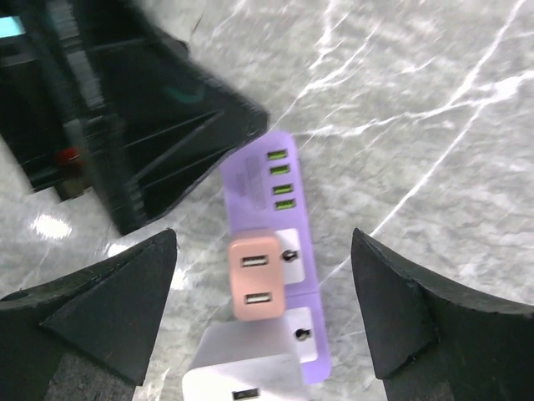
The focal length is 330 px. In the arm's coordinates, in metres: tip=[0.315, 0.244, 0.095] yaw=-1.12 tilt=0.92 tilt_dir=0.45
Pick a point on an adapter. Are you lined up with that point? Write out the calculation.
Adapter: pixel (254, 250)
Spot straight below the gripper: (262, 237)
Error right in the picture: about -0.004 m
Error up in the picture: about -0.006 m
Picture right, in the arm's axes = (cos(yaw), sin(yaw)) = (cos(-1.12), sin(-1.12)) = (0.436, -0.900)
Picture up, in the arm's axes = (-sin(yaw), cos(yaw)) = (0.900, 0.436)
Move = error right * picture right + error up * picture up = -0.004 * (0.436, -0.900) + (-0.006) * (0.900, 0.436) = (-0.007, 0.001) m
New position = tip + move = (0.315, 0.244) + (-0.007, 0.001) = (0.308, 0.245) m
Length of the move = sqrt((-0.007)^2 + 0.001^2) = 0.007 m
Lined up (within 0.02 m)? 0.007 < 0.02, so yes
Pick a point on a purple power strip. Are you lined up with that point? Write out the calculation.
Purple power strip: pixel (254, 206)
Spot straight below the gripper: (262, 237)
Error right in the picture: about -0.007 m
Error up in the picture: about 0.016 m
Picture right, in the arm's axes = (cos(yaw), sin(yaw)) = (cos(-1.12), sin(-1.12)) = (0.436, -0.900)
Picture up, in the arm's axes = (-sin(yaw), cos(yaw)) = (0.900, 0.436)
Move = error right * picture right + error up * picture up = -0.007 * (0.436, -0.900) + 0.016 * (0.900, 0.436) = (0.011, 0.013) m
New position = tip + move = (0.315, 0.244) + (0.011, 0.013) = (0.326, 0.257) m
Length of the move = sqrt(0.011^2 + 0.013^2) = 0.017 m
Lined up (within 0.02 m)? 0.017 < 0.02, so yes
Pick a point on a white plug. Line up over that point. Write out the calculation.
White plug: pixel (245, 361)
Spot straight below the gripper: (262, 237)
Error right in the picture: about -0.008 m
Error up in the picture: about -0.055 m
Picture right, in the arm's axes = (cos(yaw), sin(yaw)) = (cos(-1.12), sin(-1.12)) = (0.436, -0.900)
Picture up, in the arm's axes = (-sin(yaw), cos(yaw)) = (0.900, 0.436)
Move = error right * picture right + error up * picture up = -0.008 * (0.436, -0.900) + (-0.055) * (0.900, 0.436) = (-0.053, -0.017) m
New position = tip + move = (0.315, 0.244) + (-0.053, -0.017) = (0.262, 0.227) m
Length of the move = sqrt((-0.053)^2 + (-0.017)^2) = 0.056 m
Lined up before moving (within 0.02 m)? 0.056 >= 0.02, so no
